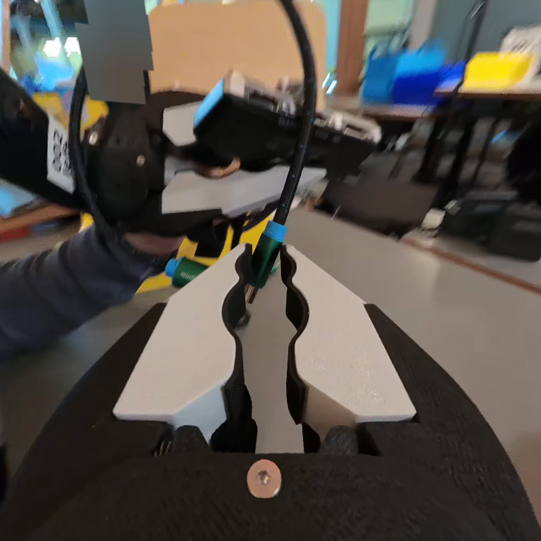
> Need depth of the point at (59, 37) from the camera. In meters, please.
4.837
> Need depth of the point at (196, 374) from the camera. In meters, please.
0.072
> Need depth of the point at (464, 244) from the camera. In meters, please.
0.527
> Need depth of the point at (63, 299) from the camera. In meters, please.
0.297
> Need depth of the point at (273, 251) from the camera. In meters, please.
0.142
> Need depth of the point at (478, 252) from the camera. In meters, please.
0.502
